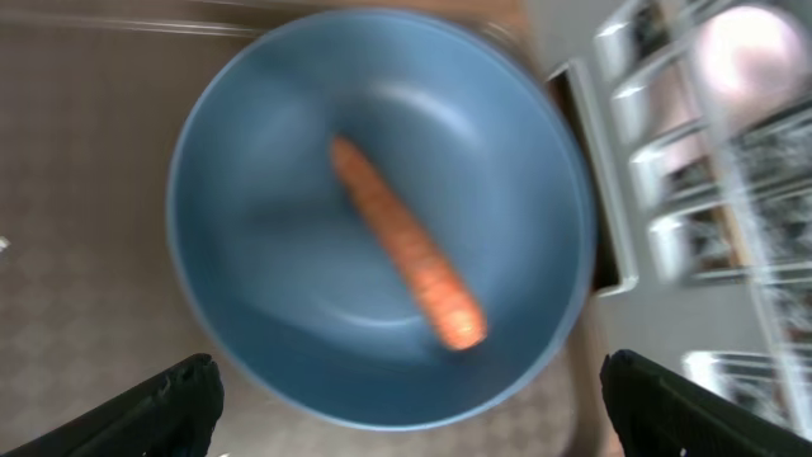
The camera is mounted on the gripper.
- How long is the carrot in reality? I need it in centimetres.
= 13.2
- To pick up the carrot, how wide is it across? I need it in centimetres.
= 2.2
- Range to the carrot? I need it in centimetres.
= 20.7
